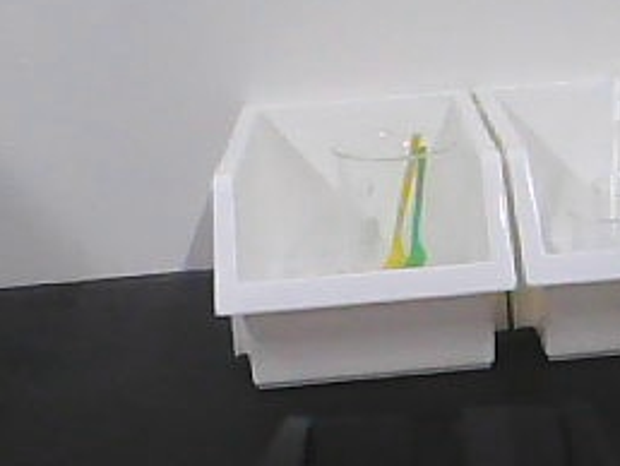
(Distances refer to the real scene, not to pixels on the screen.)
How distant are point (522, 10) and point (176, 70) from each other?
233 millimetres

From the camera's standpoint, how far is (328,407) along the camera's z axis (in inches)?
23.91

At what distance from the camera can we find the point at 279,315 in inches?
24.11

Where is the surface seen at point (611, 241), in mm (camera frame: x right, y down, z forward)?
(201, 6, 777)

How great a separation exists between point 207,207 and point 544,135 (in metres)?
0.235

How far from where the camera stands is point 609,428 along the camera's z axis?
554 mm

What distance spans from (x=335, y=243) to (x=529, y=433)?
671mm

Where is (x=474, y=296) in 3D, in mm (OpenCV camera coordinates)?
(83, 32, 595)

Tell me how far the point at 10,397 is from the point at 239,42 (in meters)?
0.274

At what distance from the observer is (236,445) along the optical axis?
581 mm

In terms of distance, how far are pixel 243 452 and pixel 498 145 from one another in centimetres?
21.4

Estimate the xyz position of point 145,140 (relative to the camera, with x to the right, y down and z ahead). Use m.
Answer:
(-0.110, -0.062, 0.812)

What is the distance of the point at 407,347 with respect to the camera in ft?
2.045

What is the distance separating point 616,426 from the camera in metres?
0.556

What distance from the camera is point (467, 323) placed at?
0.617 m

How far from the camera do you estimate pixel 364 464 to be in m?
0.103

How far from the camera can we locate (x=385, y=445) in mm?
105

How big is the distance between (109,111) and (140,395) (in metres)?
0.234
